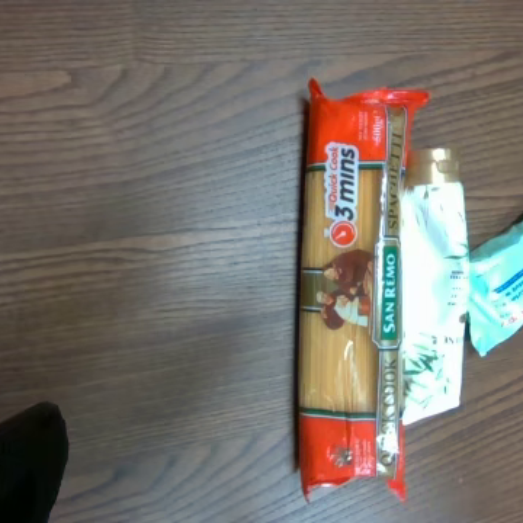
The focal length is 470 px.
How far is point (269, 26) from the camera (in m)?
0.365
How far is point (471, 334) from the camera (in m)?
0.392
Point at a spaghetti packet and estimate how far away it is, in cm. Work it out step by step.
Pixel: (350, 372)
Edge pixels: (346, 481), (368, 92)
Apparent span = √((368 - 346)² + (481 - 92)²) = 390 px
Physical span ≈ 28.3 cm
Distance from the camera = focal length × physical span / apparent span = 470 × 28.3 / 390 = 34.1 cm
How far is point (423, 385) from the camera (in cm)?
35.5
